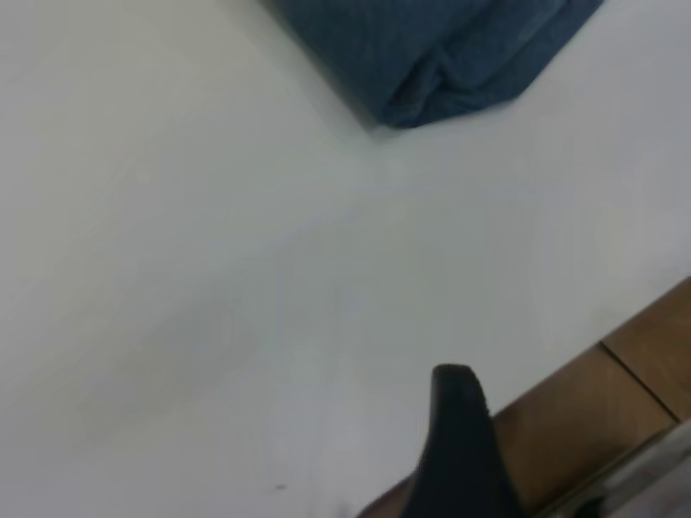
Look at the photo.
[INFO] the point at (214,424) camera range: 40.4 cm
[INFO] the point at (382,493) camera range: 40.8 cm
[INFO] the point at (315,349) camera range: 42.9 cm
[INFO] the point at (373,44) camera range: 46.0 cm
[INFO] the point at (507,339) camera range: 44.3 cm
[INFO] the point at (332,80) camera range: 49.7 cm
